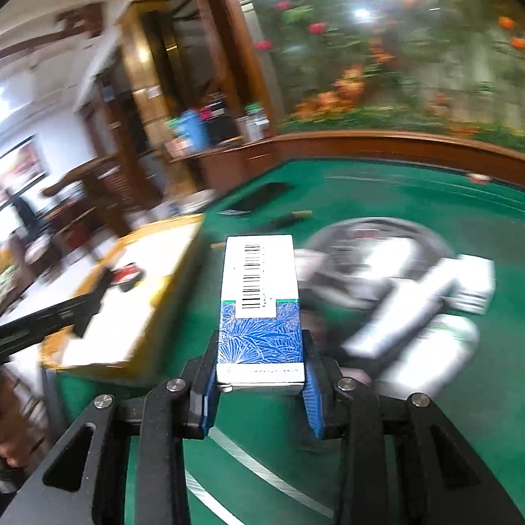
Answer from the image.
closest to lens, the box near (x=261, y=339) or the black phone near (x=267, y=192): The box.
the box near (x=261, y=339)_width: 3.3 centimeters.
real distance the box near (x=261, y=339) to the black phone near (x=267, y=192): 46.8 centimeters.
